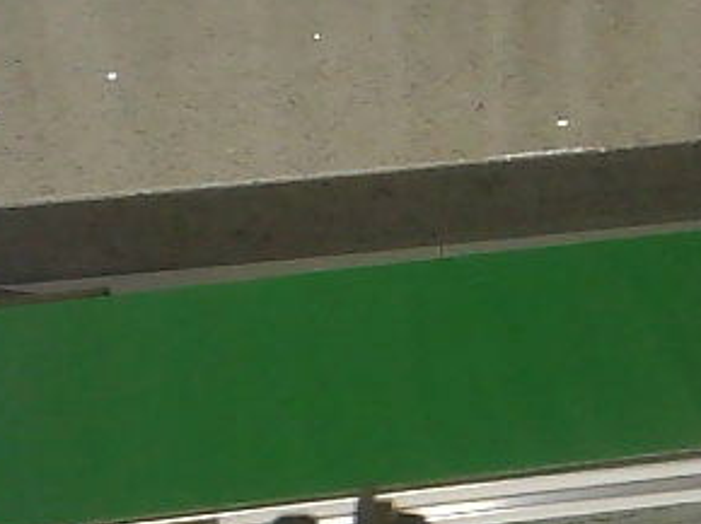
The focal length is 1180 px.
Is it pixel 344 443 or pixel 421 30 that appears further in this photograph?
pixel 421 30

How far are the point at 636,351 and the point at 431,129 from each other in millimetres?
181

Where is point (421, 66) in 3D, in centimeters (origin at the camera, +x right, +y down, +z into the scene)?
(4.0, -10.9, 66.7)

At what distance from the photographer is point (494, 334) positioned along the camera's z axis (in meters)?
0.47

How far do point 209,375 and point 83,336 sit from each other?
6.3 cm

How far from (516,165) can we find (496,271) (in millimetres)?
69

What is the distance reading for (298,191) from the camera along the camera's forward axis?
55.6cm

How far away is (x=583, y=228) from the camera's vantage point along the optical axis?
57.8 centimetres

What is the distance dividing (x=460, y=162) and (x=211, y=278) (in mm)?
132

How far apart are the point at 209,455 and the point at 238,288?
0.11 metres

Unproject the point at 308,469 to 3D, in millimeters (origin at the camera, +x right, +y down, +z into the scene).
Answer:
(-15, 72, 409)

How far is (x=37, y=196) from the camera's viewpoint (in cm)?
55.0

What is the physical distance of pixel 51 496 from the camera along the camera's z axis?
15.92 inches

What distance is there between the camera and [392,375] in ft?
1.49

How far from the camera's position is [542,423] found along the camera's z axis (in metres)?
0.42

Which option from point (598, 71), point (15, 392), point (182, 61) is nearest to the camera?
point (15, 392)

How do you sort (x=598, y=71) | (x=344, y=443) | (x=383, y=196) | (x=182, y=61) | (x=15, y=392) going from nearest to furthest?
1. (x=344, y=443)
2. (x=15, y=392)
3. (x=383, y=196)
4. (x=598, y=71)
5. (x=182, y=61)

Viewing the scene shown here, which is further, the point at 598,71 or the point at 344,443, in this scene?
the point at 598,71

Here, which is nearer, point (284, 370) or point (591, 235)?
point (284, 370)

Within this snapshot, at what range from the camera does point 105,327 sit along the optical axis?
496 mm

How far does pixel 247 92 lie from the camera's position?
648 millimetres

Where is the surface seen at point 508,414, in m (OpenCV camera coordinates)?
(0.058, 0.055, 0.428)

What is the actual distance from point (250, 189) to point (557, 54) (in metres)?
0.21
